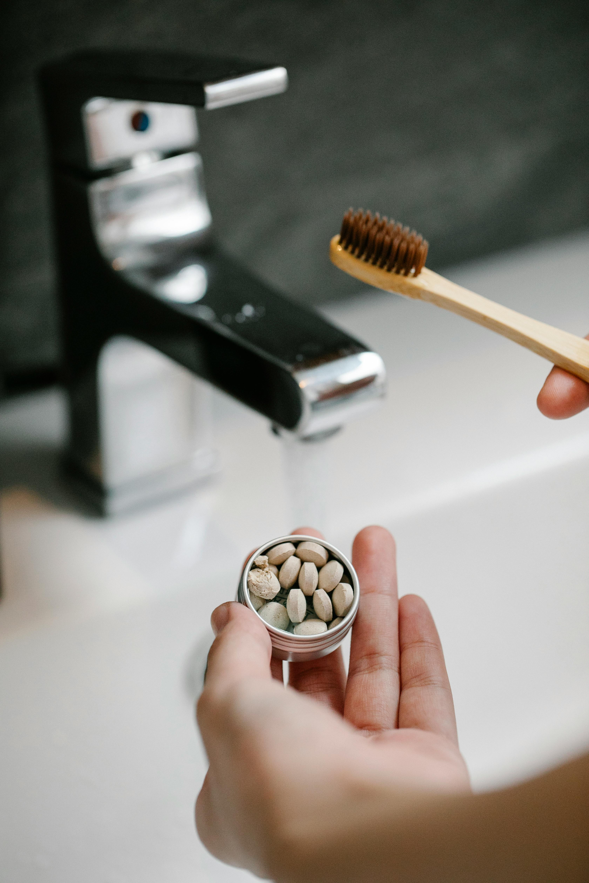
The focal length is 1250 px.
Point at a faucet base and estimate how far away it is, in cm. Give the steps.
Location: (143, 486)
Edge pixels: (78, 493), (217, 473)
Apparent span = √((217 - 78)² + (493 - 473)²) = 140 px
Actual span ≈ 6.1 cm
Depth = focal length · actual span / apparent span = 1250 · 6.1 / 140 = 54.5 cm
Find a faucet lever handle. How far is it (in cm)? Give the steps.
Location: (141, 86)
Edge pixels: (44, 104), (283, 67)
Apparent span = √((283 - 44)² + (104 - 67)²) = 242 px
Actual span ≈ 8.4 cm
Depth = focal length · actual span / apparent span = 1250 · 8.4 / 242 = 43.4 cm
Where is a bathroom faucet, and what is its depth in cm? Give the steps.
Location: (169, 281)
Edge pixels: (109, 51), (212, 468)
Apparent span = √((212 - 109)² + (468 - 51)²) = 430 px
Actual span ≈ 16.2 cm
Depth = focal length · actual span / apparent span = 1250 · 16.2 / 430 = 47.1 cm
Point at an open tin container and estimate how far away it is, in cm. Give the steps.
Location: (303, 642)
Edge pixels: (286, 536), (315, 659)
Apparent span = √((315 - 286)² + (659 - 536)²) = 126 px
Actual span ≈ 3.8 cm
Depth = focal length · actual span / apparent span = 1250 · 3.8 / 126 = 37.7 cm
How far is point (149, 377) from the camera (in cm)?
51.2
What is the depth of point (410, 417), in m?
0.592
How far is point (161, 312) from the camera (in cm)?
46.3
